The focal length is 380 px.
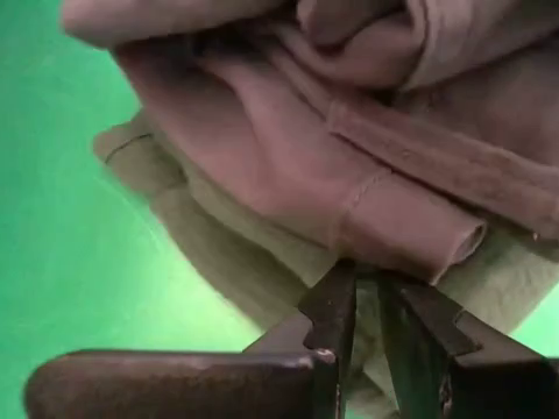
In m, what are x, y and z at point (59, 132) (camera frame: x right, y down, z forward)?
(-0.095, -0.034, 0.174)

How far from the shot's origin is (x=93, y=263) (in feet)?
0.506

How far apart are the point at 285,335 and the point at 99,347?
4.29 inches

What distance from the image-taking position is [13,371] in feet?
0.473

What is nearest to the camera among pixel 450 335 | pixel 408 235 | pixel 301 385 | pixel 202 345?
pixel 301 385

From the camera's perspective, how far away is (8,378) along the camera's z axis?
0.143 m

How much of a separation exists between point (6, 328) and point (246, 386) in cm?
15.2

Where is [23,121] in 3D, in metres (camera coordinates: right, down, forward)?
(-0.111, -0.038, 0.177)

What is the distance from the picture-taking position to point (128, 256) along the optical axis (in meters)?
0.152

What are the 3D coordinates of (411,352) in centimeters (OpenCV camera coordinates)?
(2.7, 2.9, 7.4)

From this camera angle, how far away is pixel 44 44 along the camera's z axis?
190 millimetres

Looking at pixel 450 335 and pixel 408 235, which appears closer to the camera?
pixel 450 335

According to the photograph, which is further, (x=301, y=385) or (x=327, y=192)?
(x=327, y=192)

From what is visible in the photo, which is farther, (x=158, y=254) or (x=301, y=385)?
(x=158, y=254)

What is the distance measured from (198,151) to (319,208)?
0.043 m

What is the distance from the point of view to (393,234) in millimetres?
90

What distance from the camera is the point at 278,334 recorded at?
6.4 centimetres

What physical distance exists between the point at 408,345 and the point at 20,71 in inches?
8.01

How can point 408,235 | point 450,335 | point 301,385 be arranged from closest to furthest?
point 301,385
point 450,335
point 408,235

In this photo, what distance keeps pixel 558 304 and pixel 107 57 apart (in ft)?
0.734

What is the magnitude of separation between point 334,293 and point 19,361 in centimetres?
12.9

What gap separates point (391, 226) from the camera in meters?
0.091

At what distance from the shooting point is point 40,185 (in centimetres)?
16.7
